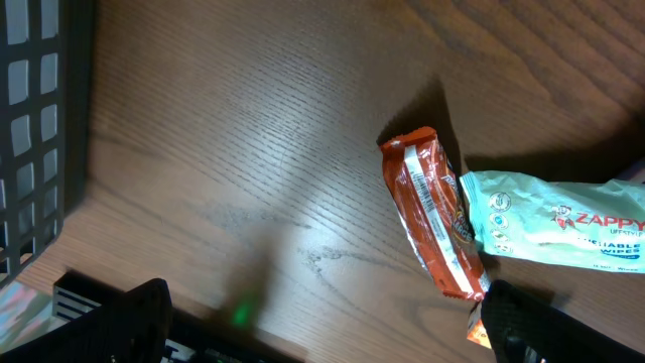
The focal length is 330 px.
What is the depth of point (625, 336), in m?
0.310
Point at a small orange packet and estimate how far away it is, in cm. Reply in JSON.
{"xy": [417, 171], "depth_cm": 23.2}
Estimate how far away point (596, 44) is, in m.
0.206
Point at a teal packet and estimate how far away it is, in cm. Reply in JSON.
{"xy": [556, 223], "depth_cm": 21.7}
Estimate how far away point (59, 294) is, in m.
0.377
